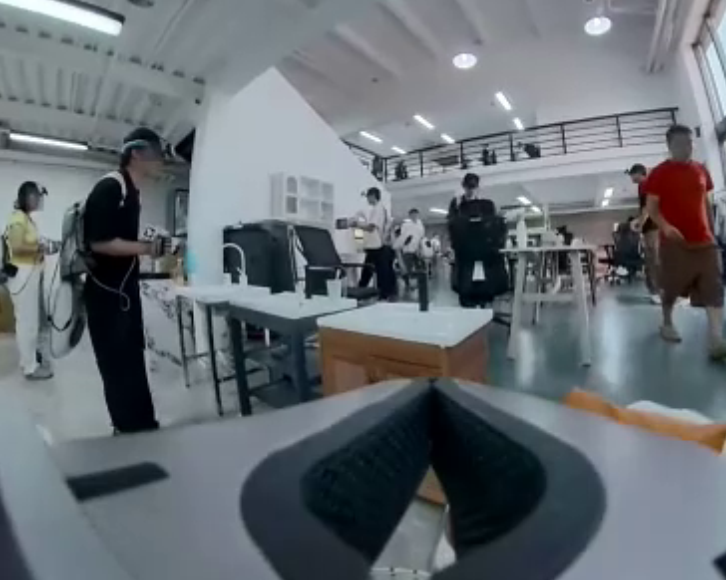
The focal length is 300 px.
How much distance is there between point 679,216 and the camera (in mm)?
1306

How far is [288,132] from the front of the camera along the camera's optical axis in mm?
4334

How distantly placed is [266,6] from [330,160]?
3.328 meters

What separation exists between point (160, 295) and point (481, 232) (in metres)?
3.048

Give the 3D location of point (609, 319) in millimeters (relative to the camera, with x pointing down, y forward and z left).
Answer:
(399, 2393, -2389)

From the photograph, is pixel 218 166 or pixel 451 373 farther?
pixel 218 166

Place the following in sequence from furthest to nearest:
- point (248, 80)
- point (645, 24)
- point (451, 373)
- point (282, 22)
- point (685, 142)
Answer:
point (645, 24) > point (248, 80) > point (282, 22) > point (685, 142) > point (451, 373)

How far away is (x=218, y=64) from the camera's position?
2501 millimetres

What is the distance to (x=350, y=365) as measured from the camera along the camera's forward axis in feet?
3.952

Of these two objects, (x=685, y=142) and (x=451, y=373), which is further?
(x=685, y=142)

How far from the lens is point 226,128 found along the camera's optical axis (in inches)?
113.83

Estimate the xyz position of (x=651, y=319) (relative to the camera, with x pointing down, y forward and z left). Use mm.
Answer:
(431, 2153, -2758)

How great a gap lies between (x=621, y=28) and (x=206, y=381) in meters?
8.616

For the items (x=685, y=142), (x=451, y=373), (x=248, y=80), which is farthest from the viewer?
(x=248, y=80)

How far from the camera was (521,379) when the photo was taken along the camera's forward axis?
1.561 metres

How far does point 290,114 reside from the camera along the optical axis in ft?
14.132

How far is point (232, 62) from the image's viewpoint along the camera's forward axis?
2.382 meters

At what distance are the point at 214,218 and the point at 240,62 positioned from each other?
1540mm

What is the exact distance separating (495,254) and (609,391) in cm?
139.2

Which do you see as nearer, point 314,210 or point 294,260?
point 294,260

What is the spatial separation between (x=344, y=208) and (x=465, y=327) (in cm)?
465.9

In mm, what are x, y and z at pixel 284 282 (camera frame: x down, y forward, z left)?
(-66, 2928, 748)

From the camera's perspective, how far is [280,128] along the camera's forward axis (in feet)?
13.821
